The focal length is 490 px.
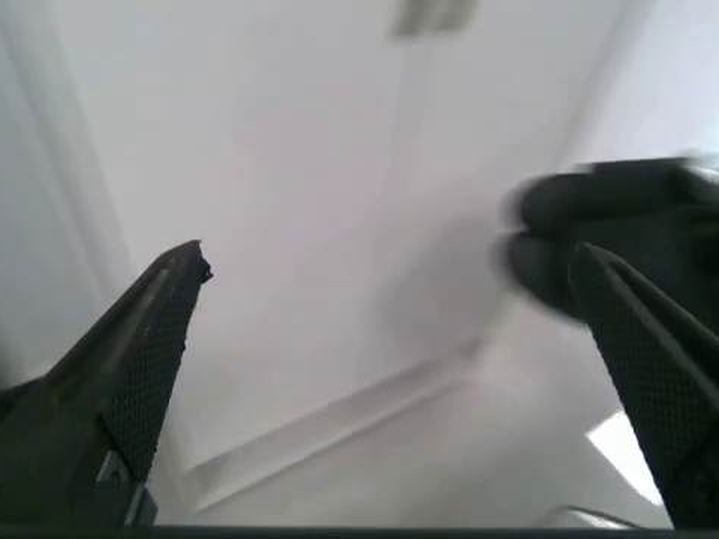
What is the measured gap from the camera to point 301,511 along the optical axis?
0.697 metres

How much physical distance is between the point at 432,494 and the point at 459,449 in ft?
0.291

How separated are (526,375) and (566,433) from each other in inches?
4.71

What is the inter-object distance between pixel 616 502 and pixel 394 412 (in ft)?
1.209

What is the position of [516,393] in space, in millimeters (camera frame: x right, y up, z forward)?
(280, -221, 873)

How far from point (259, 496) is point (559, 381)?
56.5cm

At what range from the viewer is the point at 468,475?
2.502 ft

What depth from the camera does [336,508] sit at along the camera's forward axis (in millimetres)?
707

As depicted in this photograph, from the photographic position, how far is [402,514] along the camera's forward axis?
2.339 feet

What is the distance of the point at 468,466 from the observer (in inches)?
30.46

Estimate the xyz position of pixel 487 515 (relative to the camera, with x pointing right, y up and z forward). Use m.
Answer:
(0.191, -0.368, 0.724)

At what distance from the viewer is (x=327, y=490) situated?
72.2 cm

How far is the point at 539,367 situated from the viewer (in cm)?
92.1

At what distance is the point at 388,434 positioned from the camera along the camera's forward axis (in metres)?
0.789

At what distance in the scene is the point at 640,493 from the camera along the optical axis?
77.5cm

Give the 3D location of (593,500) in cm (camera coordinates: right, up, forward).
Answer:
(36.5, -36.1, 75.6)

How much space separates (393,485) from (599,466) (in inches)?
13.67

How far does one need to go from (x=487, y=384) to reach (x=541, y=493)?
0.195 meters
